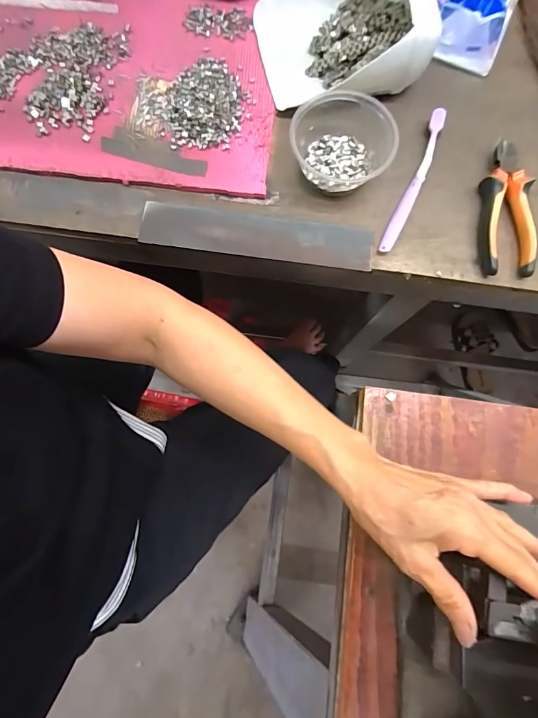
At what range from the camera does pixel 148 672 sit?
3.090ft

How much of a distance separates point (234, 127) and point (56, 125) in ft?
0.659

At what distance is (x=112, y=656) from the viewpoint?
3.070 feet

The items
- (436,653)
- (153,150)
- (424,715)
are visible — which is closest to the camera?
(436,653)

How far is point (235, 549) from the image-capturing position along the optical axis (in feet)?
3.400

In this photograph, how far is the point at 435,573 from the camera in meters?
0.276

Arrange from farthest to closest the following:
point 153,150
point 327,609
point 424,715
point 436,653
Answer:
point 327,609 → point 153,150 → point 424,715 → point 436,653

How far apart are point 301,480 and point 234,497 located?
55.2 cm

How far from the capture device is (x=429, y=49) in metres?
0.394

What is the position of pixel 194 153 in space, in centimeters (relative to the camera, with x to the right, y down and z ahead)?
(-8.3, -22.9, 42.1)

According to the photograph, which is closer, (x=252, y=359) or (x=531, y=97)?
(x=252, y=359)

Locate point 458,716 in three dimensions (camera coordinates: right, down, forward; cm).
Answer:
(15.9, 30.1, 34.5)

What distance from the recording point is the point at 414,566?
0.912ft

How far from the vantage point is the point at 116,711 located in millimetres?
918

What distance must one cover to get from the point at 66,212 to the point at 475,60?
0.502m

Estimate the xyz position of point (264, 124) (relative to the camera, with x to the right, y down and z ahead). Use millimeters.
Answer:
(-6, -269, 433)

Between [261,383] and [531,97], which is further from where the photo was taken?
[531,97]

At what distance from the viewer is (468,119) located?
443 millimetres

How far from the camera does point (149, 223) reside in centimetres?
41.4

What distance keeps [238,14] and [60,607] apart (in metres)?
0.615

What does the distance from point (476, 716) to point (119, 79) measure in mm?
725

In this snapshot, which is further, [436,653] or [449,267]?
[449,267]

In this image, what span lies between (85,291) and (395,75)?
15.54 inches
